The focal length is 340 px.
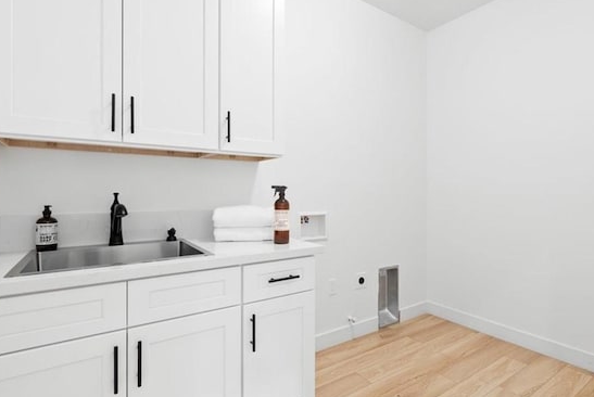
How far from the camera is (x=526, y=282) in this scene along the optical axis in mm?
2437

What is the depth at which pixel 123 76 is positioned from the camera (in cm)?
149

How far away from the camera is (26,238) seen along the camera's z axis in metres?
1.59

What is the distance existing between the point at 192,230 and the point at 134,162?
1.55ft

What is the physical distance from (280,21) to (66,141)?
122cm

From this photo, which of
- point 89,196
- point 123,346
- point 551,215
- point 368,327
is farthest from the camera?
point 368,327

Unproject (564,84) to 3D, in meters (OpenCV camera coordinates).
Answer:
(1.79, -0.77, 2.23)

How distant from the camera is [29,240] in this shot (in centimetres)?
160

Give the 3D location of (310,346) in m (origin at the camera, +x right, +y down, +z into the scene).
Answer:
(0.06, 0.72, 1.66)

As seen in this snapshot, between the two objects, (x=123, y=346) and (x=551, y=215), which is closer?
(x=123, y=346)

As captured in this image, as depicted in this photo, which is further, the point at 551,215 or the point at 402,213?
the point at 402,213

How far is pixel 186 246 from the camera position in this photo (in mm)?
1788

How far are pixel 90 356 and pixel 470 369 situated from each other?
212 cm

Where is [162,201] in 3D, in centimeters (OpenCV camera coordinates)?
(-73, 2, 191)

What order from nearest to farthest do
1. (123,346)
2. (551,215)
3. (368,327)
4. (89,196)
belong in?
1. (123,346)
2. (89,196)
3. (551,215)
4. (368,327)

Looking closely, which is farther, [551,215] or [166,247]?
[551,215]

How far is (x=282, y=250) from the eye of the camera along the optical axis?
1.58 metres

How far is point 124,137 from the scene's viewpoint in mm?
1510

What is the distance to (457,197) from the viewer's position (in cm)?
290

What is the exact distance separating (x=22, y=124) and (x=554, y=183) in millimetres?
2950

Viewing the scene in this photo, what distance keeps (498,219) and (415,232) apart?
69 centimetres

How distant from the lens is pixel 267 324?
5.02ft

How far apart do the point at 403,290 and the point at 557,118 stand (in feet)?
5.69
